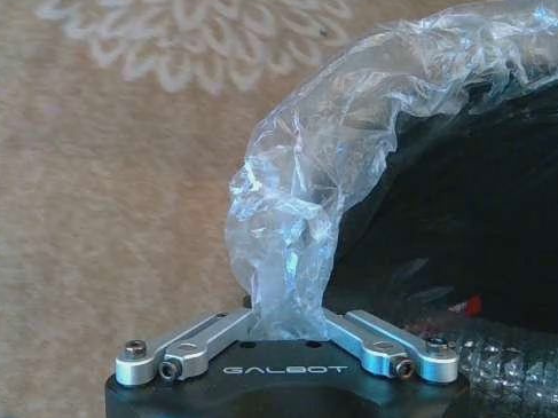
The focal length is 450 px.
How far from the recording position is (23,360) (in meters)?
0.389

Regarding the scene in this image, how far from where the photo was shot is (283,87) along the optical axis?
54.9cm

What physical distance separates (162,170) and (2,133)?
0.173m

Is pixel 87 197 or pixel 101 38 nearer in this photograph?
pixel 87 197

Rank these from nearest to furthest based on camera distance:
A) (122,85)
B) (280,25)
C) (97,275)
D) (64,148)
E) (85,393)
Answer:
(85,393) < (97,275) < (64,148) < (122,85) < (280,25)

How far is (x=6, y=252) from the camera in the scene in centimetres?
41.7

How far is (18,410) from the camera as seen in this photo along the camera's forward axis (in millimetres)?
375

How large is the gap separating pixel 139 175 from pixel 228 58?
0.618 feet

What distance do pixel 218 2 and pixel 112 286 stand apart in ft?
1.257

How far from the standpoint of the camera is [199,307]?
437 mm

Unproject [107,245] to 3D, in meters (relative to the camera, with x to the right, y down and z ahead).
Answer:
(-0.172, 0.037, 0.439)

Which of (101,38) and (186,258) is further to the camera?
(101,38)

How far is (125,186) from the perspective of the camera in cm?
46.4

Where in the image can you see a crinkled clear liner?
(383, 136)

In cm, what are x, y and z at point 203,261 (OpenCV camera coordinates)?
(-7.7, 5.3, 45.4)

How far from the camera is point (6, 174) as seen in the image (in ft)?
1.450

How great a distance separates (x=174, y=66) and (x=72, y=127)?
0.457ft

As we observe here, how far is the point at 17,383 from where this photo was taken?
38.2cm
